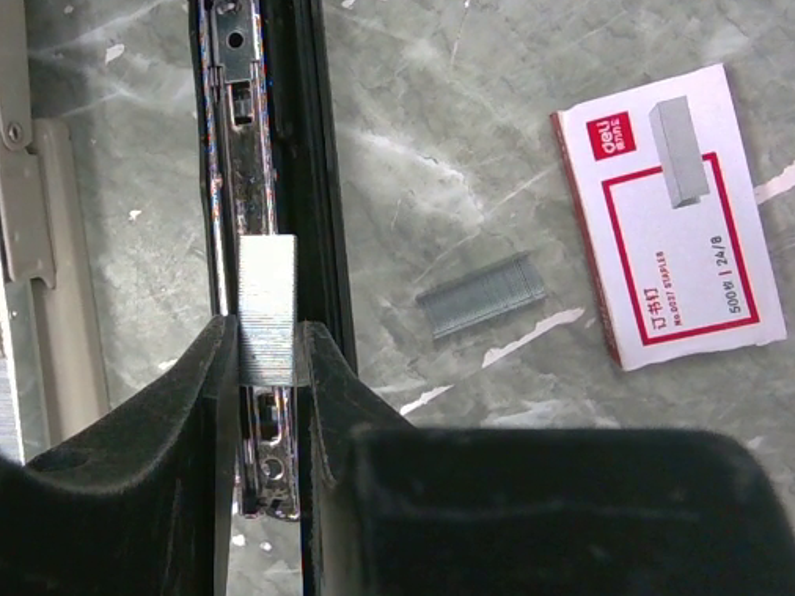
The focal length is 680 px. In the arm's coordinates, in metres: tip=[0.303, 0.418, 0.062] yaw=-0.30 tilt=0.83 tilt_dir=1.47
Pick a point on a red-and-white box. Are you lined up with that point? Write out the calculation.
Red-and-white box: pixel (649, 139)
Going straight down, the gripper lands at: (272, 335)
Offset right in the image ≈ 0.085 m
Offset up in the image ≈ 0.044 m
Image right, in the arm's axes = (cos(yaw), sin(yaw)) = (cos(-0.30), sin(-0.30)) = (0.955, -0.296)
Image up, in the arm's axes = (-sin(yaw), cos(yaw)) = (0.296, 0.955)
Move = offset right × image right + offset up × image up = 0.085 × (0.955, -0.296) + 0.044 × (0.296, 0.955) = (0.094, 0.017) m
Goal = tip + move = (0.303, 0.418) + (0.094, 0.017) = (0.397, 0.435) m
Length of the move = √(0.094² + 0.017²) = 0.096 m
Lined up (within 0.02 m)? 0.096 ≥ 0.02, so no
